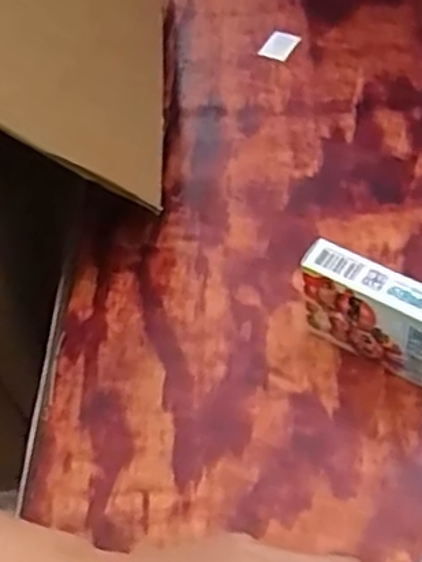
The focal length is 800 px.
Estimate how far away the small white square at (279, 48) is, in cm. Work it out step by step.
Edge pixels: (257, 54), (301, 38)
Real size ~ 3.8 cm
Size in pixels = sqrt((301 - 257)**2 + (54 - 38)**2) = 47 px
Distance = focal length * real size / size in pixels = 800 * 3.8 / 47 = 64.7 cm
